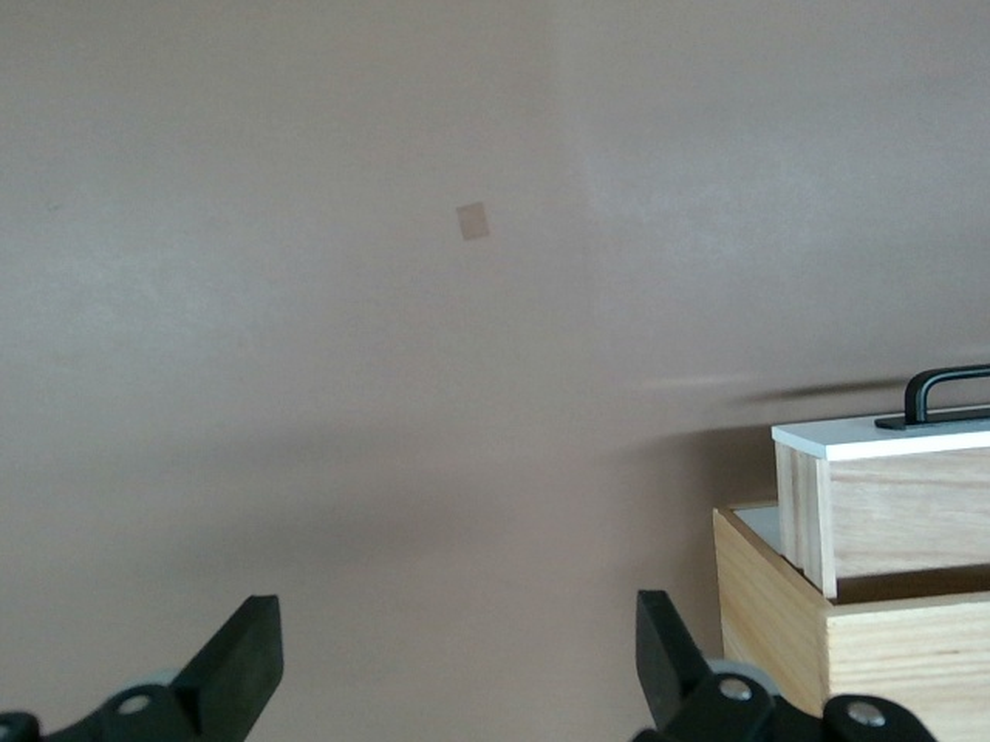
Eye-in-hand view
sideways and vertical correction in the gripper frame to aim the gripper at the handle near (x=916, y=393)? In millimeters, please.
Move 274mm to the right and 34mm up.
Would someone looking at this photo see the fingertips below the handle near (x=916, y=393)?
Yes.
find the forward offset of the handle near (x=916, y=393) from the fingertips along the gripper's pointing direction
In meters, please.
It's 0.216m.
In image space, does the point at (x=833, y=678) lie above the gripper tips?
No.
